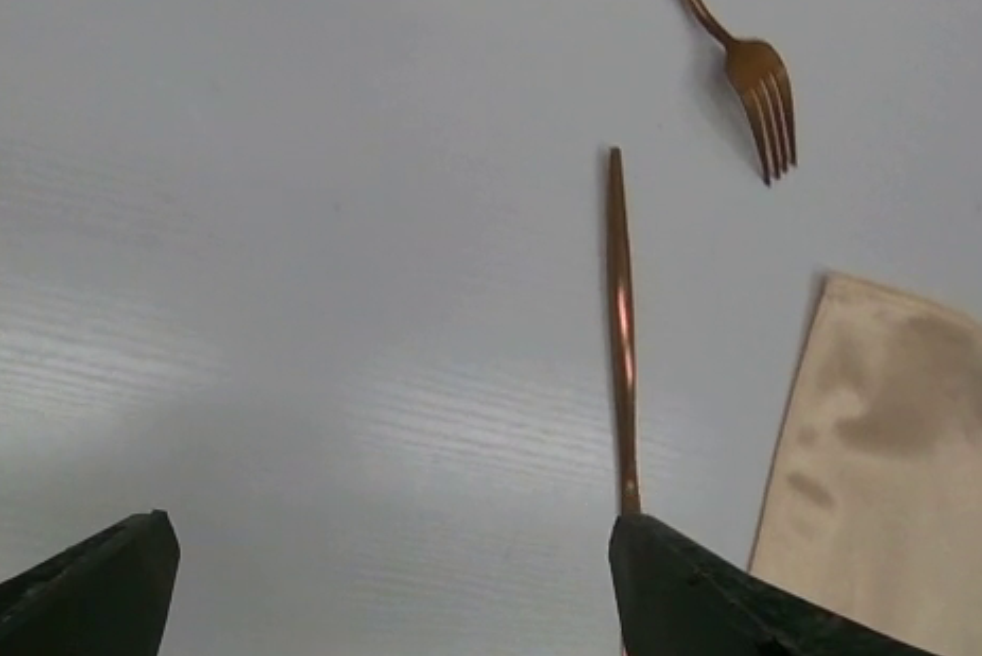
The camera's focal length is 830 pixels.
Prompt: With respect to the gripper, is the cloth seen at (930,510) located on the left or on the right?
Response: right

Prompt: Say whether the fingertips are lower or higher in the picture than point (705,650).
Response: higher

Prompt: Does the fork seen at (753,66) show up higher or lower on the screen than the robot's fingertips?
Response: higher

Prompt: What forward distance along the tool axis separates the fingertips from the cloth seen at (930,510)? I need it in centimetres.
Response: 14.1cm

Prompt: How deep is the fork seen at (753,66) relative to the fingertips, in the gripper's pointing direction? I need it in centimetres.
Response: 25.3cm

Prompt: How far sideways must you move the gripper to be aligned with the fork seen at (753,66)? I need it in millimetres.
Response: 144mm to the right

